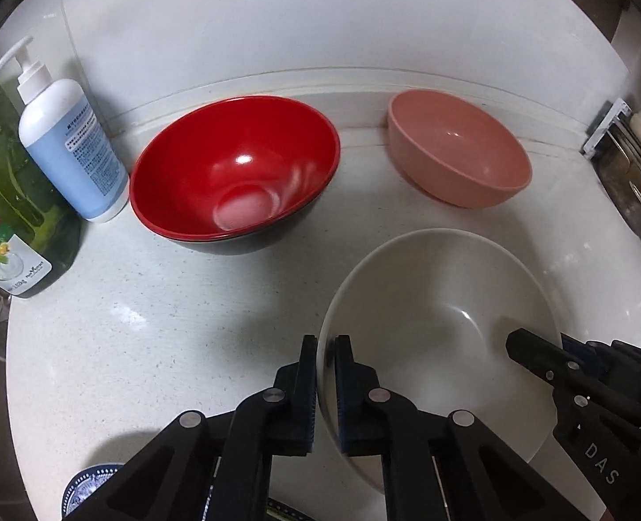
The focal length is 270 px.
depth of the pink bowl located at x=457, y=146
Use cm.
20.5
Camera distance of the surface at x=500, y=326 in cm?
12.6
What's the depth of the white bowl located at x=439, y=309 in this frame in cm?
14.1
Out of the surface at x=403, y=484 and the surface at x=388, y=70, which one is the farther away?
surface at x=388, y=70
